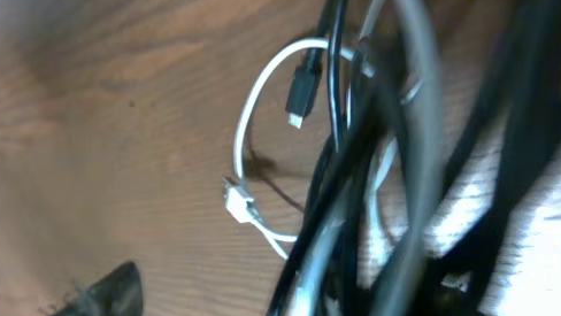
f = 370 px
> What distance is there between the spot at x=393, y=22 and the spot at x=270, y=256, in millimetres? Reply in plain English.
Looks like 137 mm.
> please estimate depth for the spot at x=393, y=22
Answer in millimetres. Reply in plain English.
Roughly 143 mm from the viewpoint.
> Along the viewing direction, how far away is the spot at x=270, y=256, in millimetres? Reply in plain English.
I'd say 213 mm.
> Guess how far the spot at x=307, y=195 is from the lens. Answer in millimetres. Reply in plain English.
Roughly 185 mm from the viewpoint.
> Quick one: depth of the spot at x=285, y=215, in millimetres? Reply in plain English.
Somewhere near 198 mm.
> Find the real distance, not the image one, between the spot at x=194, y=121 and the spot at x=444, y=45. Answer in millimetres. Reply in plain English.
Estimated: 134 mm.
> i need the depth for the spot at x=194, y=121
Answer in millimetres. Reply in plain English.
I'd say 214 mm.
> the camera and the spot at x=444, y=45 more than 70 mm apart?
yes
